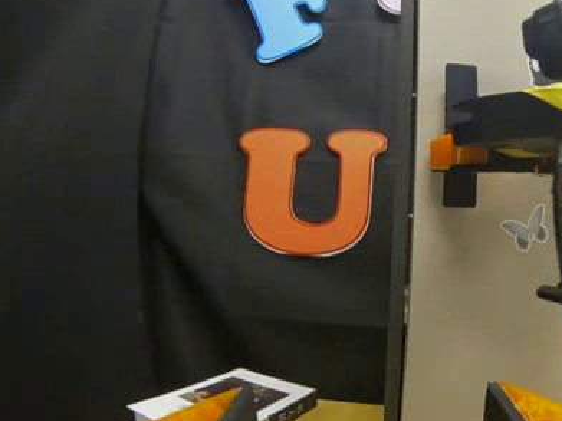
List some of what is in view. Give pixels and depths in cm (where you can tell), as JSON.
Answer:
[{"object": "handle", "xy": [459, 99]}, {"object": "tall beige cabinet", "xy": [539, 256], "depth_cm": 40.3}, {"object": "flat box", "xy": [279, 401], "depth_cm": 62.7}]

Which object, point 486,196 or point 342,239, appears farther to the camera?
point 342,239

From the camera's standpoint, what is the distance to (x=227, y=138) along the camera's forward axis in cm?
96.9

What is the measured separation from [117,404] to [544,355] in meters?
0.87

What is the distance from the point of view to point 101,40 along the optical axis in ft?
2.89

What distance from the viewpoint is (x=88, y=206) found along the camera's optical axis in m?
0.88

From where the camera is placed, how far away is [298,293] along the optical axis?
900 millimetres

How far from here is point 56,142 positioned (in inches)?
32.25

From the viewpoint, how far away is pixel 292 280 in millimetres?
905

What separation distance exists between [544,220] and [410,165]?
0.15 meters

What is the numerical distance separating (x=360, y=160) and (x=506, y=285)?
0.52 metres

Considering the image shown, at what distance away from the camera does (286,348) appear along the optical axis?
0.91 m

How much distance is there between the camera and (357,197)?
87.9 centimetres

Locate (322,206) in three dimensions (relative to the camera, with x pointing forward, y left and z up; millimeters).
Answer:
(899, -81, 9)

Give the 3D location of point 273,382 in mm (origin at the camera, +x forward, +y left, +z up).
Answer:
(698, 23, -314)

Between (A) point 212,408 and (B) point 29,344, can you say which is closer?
(A) point 212,408

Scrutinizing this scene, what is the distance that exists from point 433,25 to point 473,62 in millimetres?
62
